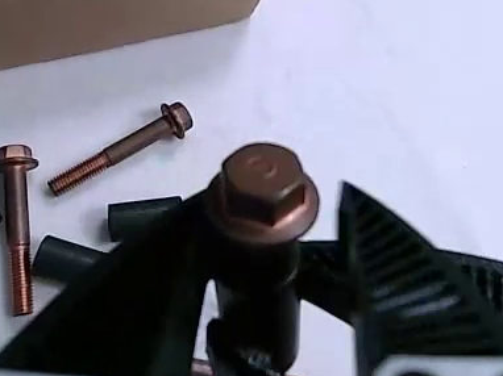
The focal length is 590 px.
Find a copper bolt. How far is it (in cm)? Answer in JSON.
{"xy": [175, 121], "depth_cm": 30.0}
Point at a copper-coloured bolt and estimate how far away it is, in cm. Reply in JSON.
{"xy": [261, 197], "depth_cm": 10.3}
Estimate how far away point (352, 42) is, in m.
0.369
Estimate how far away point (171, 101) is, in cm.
32.0
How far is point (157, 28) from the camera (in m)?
0.323
